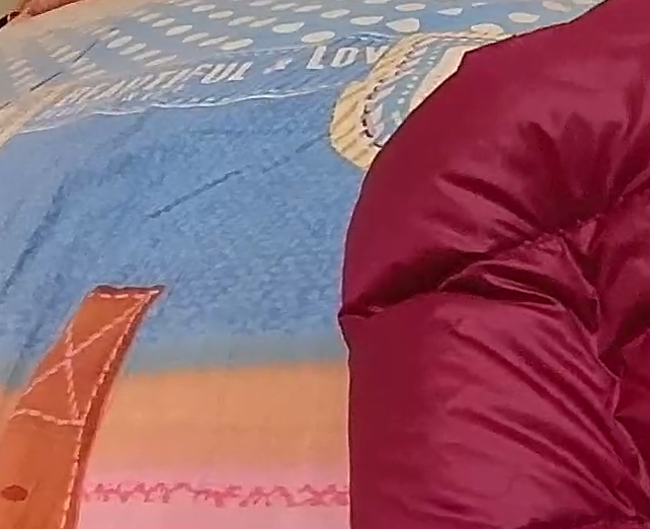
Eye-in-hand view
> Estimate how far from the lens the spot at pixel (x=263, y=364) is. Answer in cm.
Roughly 19.9 cm
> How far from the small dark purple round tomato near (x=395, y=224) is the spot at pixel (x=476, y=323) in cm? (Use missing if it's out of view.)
missing
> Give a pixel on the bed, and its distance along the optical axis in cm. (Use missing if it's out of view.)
(x=153, y=234), 27.3 cm
